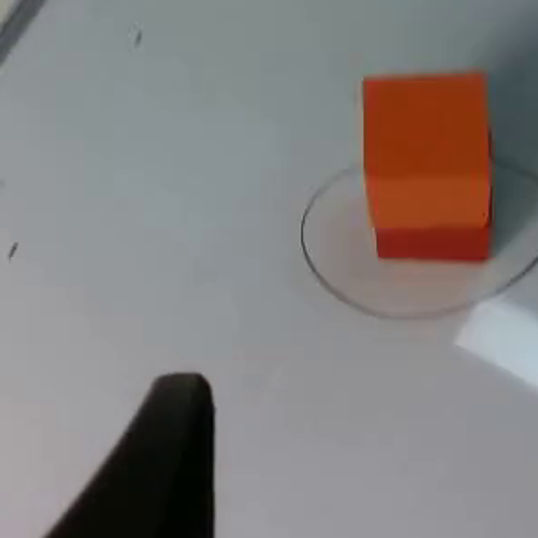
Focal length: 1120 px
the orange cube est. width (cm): 4.9
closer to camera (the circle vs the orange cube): orange cube
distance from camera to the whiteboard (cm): 55.9
